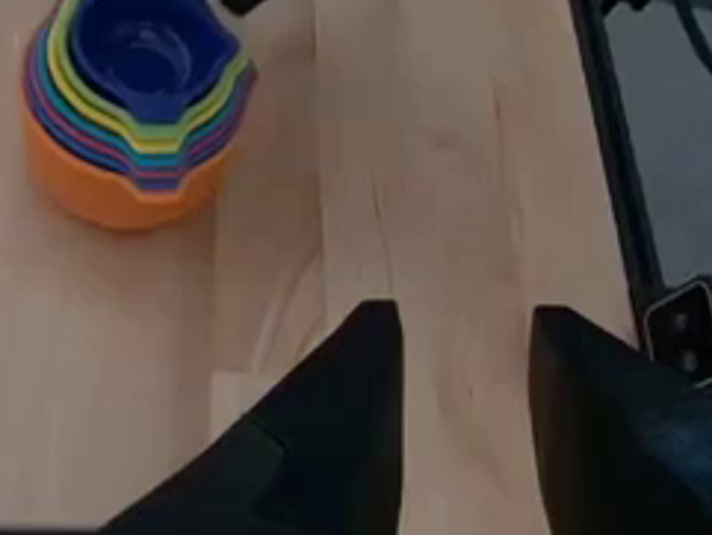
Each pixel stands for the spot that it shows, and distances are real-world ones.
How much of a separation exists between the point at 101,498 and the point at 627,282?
256 millimetres

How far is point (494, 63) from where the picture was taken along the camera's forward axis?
0.490m

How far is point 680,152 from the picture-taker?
1658 millimetres

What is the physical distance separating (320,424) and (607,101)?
460mm

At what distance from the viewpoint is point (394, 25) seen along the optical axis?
0.481 meters

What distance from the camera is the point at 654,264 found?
18.20 inches

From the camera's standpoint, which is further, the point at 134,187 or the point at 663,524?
the point at 134,187

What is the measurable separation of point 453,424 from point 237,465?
0.335 metres

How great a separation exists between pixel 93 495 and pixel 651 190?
4.668ft

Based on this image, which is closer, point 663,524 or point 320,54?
point 663,524

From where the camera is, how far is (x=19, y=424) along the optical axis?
13.63 inches

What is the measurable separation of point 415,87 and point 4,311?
0.218 meters

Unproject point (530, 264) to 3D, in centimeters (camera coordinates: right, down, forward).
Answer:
(8.1, -0.2, 44.2)

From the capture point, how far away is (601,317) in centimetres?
44.1

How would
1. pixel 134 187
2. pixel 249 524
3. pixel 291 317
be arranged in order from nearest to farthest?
pixel 249 524 < pixel 134 187 < pixel 291 317

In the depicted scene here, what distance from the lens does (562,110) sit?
49.0 cm

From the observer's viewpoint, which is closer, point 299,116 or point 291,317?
point 291,317

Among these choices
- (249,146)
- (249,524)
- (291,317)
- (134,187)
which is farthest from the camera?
(249,146)

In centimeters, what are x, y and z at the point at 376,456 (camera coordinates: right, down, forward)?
(0.2, 1.4, 7.4)

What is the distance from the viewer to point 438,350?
16.10 inches

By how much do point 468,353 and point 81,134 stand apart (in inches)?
7.21

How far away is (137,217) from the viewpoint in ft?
1.210

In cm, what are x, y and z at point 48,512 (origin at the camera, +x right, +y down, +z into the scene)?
(-10.4, 8.3, 33.7)
